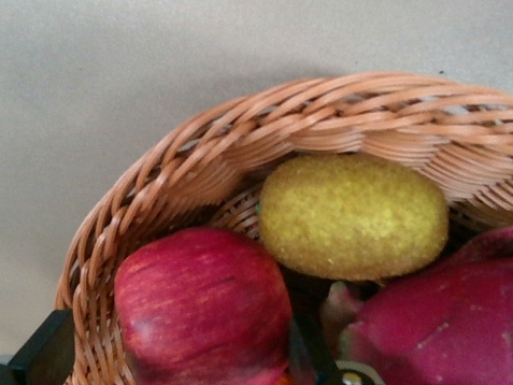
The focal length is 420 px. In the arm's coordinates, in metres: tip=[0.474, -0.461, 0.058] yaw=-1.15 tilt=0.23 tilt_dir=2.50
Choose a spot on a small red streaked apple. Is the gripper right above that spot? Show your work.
Small red streaked apple: at (202, 322)
Spot straight below the gripper: (181, 341)
Offset right in the image ≈ 0.014 m
Offset up in the image ≈ 0.022 m
Image right, in the arm's axes = (cos(yaw), sin(yaw)) = (cos(-1.15), sin(-1.15)) = (0.408, -0.913)
Image up, in the arm's axes = (-sin(yaw), cos(yaw)) = (0.913, 0.408)
Move = offset right × image right + offset up × image up = 0.014 × (0.408, -0.913) + 0.022 × (0.913, 0.408) = (0.026, -0.004) m
Goal = tip + move = (0.474, -0.461) + (0.026, -0.004) = (0.500, -0.465) m
Length of the move = √(0.026² + (-0.004)²) = 0.026 m
Lined up (within 0.02 m)? 0.026 ≥ 0.02, so no
